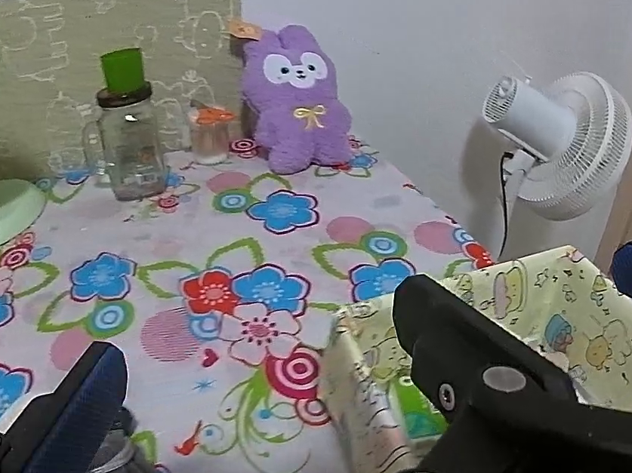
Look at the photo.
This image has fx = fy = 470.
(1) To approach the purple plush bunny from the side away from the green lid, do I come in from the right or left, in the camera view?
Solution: Right
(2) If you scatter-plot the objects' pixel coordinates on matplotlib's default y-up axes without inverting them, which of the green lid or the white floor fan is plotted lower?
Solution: The green lid
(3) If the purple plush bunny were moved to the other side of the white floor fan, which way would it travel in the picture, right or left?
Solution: Right
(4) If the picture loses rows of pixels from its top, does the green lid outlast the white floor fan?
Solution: No
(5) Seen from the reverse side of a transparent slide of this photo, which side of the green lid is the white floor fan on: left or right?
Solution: Left
